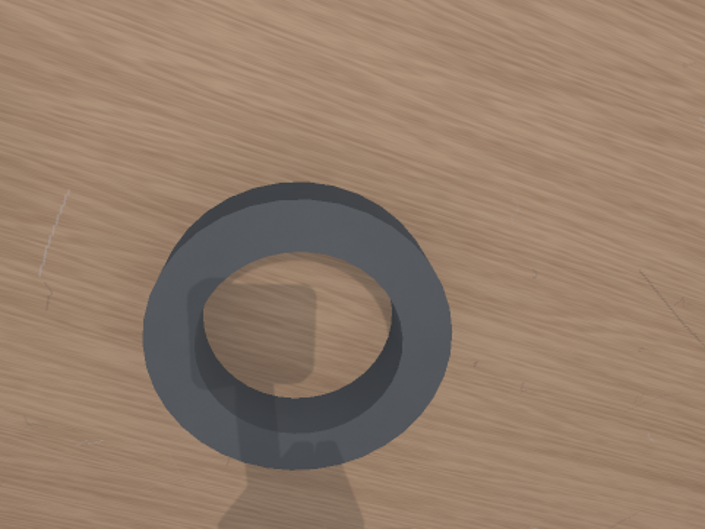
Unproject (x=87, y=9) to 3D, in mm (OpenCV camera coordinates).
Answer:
(-85, -81, 183)

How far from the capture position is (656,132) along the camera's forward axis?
0.218 meters

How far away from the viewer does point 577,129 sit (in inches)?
8.45

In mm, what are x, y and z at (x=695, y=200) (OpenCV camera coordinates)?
(131, -24, 230)

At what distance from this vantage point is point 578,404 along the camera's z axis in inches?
10.28

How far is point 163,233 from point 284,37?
3.22 inches

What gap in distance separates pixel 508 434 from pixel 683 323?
3.44 inches

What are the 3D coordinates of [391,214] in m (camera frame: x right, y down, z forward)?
(0.014, -0.019, 0.219)

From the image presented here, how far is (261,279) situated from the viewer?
0.223m

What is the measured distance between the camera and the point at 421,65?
20.1 cm

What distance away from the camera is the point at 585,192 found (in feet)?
0.735

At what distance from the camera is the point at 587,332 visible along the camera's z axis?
0.812ft

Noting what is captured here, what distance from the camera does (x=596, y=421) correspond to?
0.266 meters

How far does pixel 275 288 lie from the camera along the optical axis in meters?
0.225

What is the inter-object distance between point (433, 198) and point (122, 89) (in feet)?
0.380
